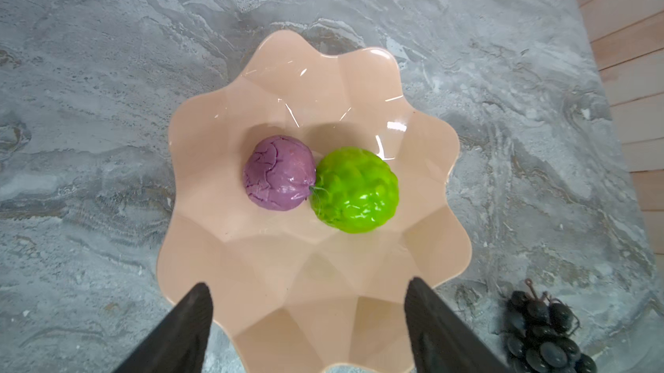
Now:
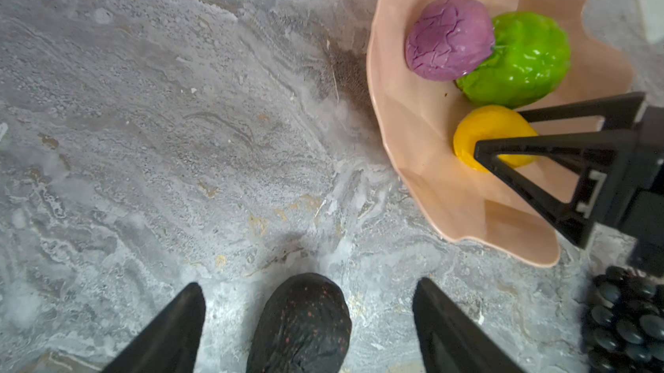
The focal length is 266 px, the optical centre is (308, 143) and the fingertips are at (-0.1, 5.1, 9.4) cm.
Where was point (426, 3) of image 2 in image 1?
[257, 135]
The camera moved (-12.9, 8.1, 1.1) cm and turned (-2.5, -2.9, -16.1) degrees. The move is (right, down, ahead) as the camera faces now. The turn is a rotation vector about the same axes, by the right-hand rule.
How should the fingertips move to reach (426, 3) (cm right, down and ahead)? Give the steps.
In image 1: (257, 135)
Lens distortion: small
With the camera's turn undone = (257, 135) rotated by (2.5, 2.9, 16.1) degrees = (276, 112)
Shift in x = 276 - 426 = -150 px
Pixels from centre = 276 - 308 = -32 px
Depth = (focal length * move right - pixels from centre * move ahead) / shift = (266 * (-12.9) - (-32) * 1.1) / (-150) = (-3431.4 - (-35.2)) / (-150) = -3396.2 / (-150) = 22.6 cm
Right of the camera: about 10.0 cm
Down from the camera: about -11.2 cm
From the fingertips = (right, down, depth) - fingertips = (10.0, -11.2, 22.6) - (-0.1, 5.1, 9.4) = (10.1, -16.3, 13.2) cm
Is that point where the fingertips would close? no
